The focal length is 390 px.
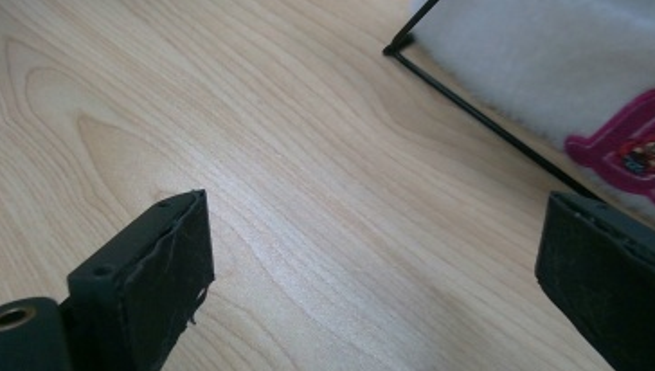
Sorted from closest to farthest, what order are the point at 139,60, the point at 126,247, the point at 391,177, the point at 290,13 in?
the point at 126,247 → the point at 391,177 → the point at 139,60 → the point at 290,13

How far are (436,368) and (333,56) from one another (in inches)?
5.74

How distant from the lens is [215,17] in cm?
21.0

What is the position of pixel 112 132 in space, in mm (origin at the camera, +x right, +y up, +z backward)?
(-91, 23, -168)

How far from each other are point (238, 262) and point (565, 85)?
13.5 cm

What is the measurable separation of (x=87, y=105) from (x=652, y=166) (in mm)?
225

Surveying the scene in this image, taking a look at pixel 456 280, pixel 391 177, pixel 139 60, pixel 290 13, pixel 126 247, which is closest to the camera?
pixel 126 247

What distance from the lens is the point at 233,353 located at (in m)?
0.12

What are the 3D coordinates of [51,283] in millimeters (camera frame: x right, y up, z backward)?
(-93, -33, -133)

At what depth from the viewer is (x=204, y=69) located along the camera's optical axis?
189mm

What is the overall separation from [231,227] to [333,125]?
63mm

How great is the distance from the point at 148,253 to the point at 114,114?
12.9cm

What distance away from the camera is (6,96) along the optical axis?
0.18 m

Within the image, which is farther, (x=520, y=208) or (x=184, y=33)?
(x=184, y=33)

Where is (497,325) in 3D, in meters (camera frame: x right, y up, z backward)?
(0.056, -0.046, -0.128)

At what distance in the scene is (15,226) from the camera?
144 mm

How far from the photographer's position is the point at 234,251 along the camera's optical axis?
0.14 metres

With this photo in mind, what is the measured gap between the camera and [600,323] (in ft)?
0.24

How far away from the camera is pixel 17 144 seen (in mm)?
163

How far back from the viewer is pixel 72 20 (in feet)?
0.68

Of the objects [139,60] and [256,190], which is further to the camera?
[139,60]

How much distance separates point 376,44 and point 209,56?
0.09 m

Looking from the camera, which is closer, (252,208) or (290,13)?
(252,208)
